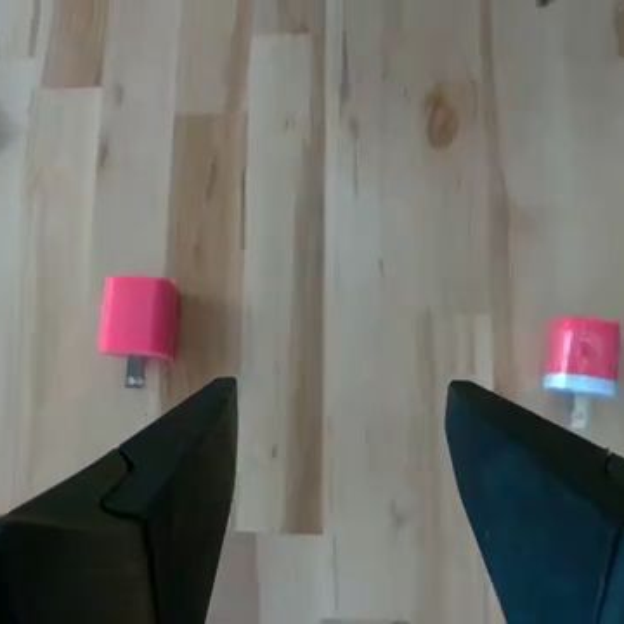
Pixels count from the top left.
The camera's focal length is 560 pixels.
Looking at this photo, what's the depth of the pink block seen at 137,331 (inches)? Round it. 11 inches
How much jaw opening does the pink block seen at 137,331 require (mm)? 37 millimetres
